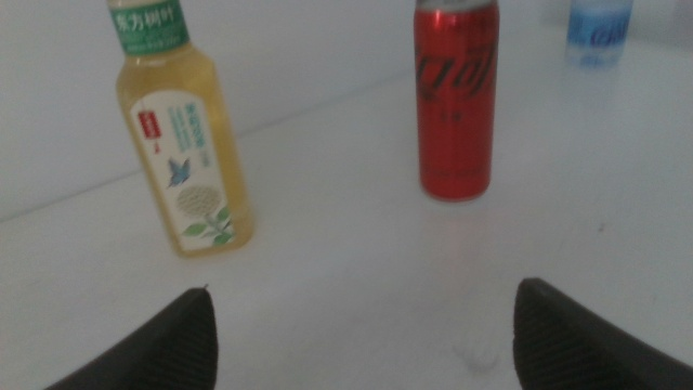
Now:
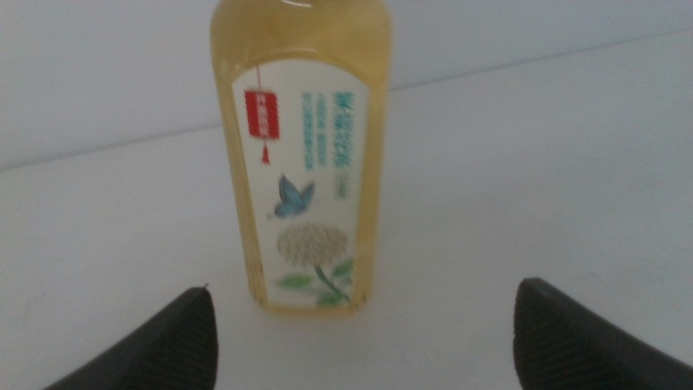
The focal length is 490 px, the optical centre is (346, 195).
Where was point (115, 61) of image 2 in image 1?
[67, 132]
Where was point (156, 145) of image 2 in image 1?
[105, 188]
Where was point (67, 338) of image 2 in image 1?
[60, 299]
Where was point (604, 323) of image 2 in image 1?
on the gripper
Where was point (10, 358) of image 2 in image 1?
[24, 315]
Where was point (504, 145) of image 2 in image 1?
[353, 144]
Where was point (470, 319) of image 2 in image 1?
[321, 241]
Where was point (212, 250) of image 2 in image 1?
[151, 238]
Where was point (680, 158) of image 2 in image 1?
hidden
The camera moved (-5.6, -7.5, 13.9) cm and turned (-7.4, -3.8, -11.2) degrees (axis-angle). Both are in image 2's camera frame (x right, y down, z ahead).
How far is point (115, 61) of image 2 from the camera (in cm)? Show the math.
Same point in image 1: (67, 132)
Lens distortion: small
Without the rotation = (67, 132) rotated by (7.4, 3.8, 11.2) degrees = (124, 19)
Shift in y = 19 − 61 = -42 px
Pixels from centre = 19 − 195 = -176 px
Depth = (focal length × move down − pixels from centre × move ahead) / shift = (490 × (-7.5) − (-176) × 13.9) / (-42) = (-3675 − (-2446.4)) / (-42) = -1228.6 / (-42) = 29.3 cm
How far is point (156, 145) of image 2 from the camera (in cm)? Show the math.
Same point in image 1: (105, 188)
Lens distortion: small
Without the rotation = (105, 188) rotated by (7.4, 3.8, 11.2) degrees = (152, 83)
Shift in y = 83 − 145 = -62 px
Pixels from centre = 83 − 195 = -112 px
Depth = (focal length × move down − pixels from centre × move ahead) / shift = (490 × (-7.5) − (-112) × 13.9) / (-62) = (-3675 − (-1556.8)) / (-62) = -2118.2 / (-62) = 34.2 cm
